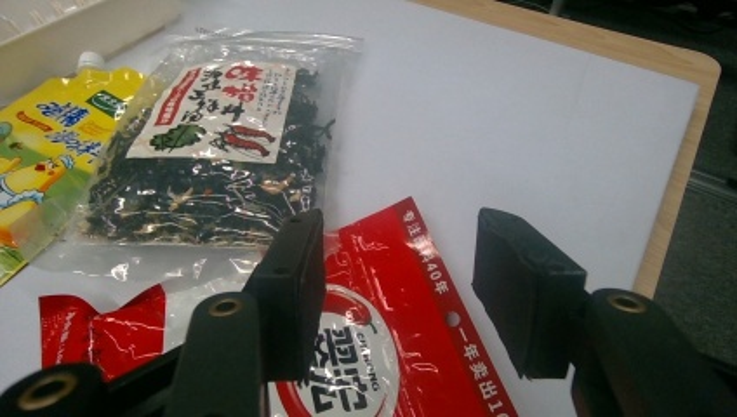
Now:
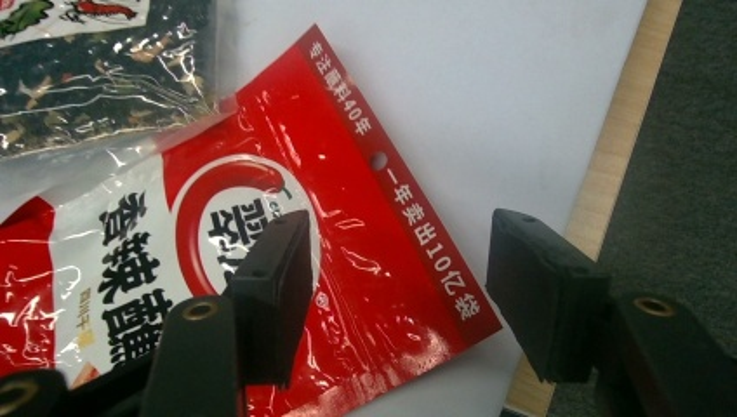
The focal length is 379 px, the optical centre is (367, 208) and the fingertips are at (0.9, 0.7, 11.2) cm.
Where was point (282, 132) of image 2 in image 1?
[372, 274]
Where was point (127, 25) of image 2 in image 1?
[261, 160]
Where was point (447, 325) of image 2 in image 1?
out of view
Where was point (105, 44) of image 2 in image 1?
[243, 172]
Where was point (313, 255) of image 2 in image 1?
[391, 388]
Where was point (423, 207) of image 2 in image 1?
[487, 366]
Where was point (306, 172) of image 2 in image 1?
[390, 314]
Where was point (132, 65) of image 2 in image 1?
[262, 194]
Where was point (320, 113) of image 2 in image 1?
[406, 267]
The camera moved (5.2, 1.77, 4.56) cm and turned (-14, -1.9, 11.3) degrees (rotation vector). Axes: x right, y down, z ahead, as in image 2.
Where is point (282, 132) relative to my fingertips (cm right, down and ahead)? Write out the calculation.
In image 1: (372, 274)
Lens distortion: small
Corrected for the turn = (372, 274) rotated by (14, 1.9, -11.3) degrees = (388, 178)
Parallax in x = 388 - 282 = 106 px
Pixels from centre = 388 - 367 = 21 px
Depth = (focal length * move right - pixels from centre * move ahead) / parallax = (379 * 5.2 - 21 * 4.56) / 106 = (1970.8 - 95.76) / 106 = 1875.04 / 106 = 17.7 cm
Right of the camera = (x - centre x) * depth / focal length = (282 - 367) * 17.7 / 379 = -4.0 cm
Down from the camera = (y - centre y) * depth / focal length = (132 - 208) * 17.7 / 379 = -3.5 cm
From the fingertips = (right, down, depth) - fingertips = (-4.0, -3.5, 17.7) - (0.9, 0.7, 11.2) = (-4.9, -4.2, 6.5) cm
Between the fingers? no
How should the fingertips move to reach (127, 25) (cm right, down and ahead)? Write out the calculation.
In image 1: (261, 160)
Lens distortion: small
Corrected for the turn = (261, 160) rotated by (14, 1.9, -11.3) degrees = (252, 85)
Parallax in x = 252 - 127 = 125 px
Pixels from centre = 252 - 367 = -115 px
Depth = (focal length * move right - pixels from centre * move ahead) / parallax = (379 * 5.2 - (-115) * 4.56) / 125 = (1970.8 - (-524.4)) / 125 = 2495.2 / 125 = 20.0 cm
Right of the camera = (x - centre x) * depth / focal length = (127 - 367) * 20.0 / 379 = -12.7 cm
Down from the camera = (y - centre y) * depth / focal length = (25 - 208) * 20.0 / 379 = -9.7 cm
From the fingertips = (right, down, depth) - fingertips = (-12.7, -9.7, 20.0) - (0.9, 0.7, 11.2) = (-13.6, -10.4, 8.8) cm
Between the fingers? no
